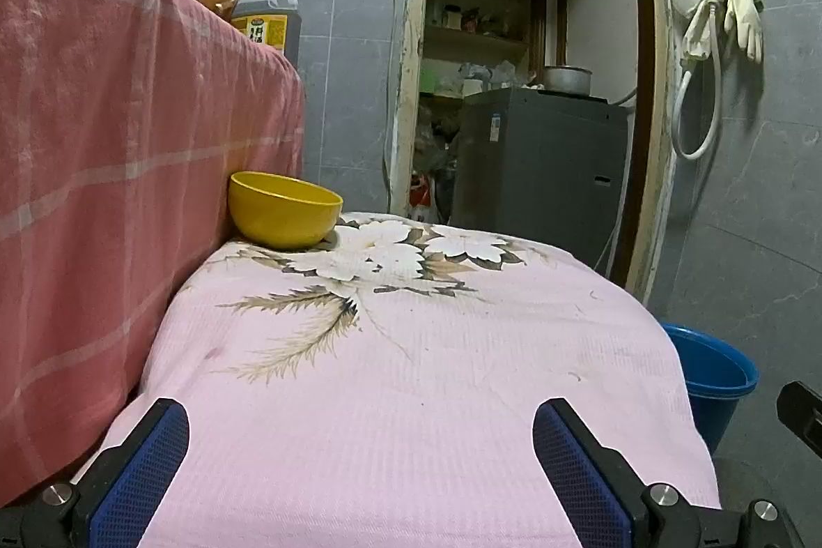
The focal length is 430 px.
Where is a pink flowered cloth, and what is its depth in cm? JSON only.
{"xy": [423, 371], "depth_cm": 26.3}
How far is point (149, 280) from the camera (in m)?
0.30
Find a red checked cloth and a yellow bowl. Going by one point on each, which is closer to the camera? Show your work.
Red checked cloth: at (5, 195), depth ≈ 12.6 cm
Yellow bowl: at (284, 218), depth ≈ 44.7 cm
Compare the depths: 12.6 < 44.7
Answer: red checked cloth
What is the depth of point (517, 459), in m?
0.19
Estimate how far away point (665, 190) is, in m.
0.90
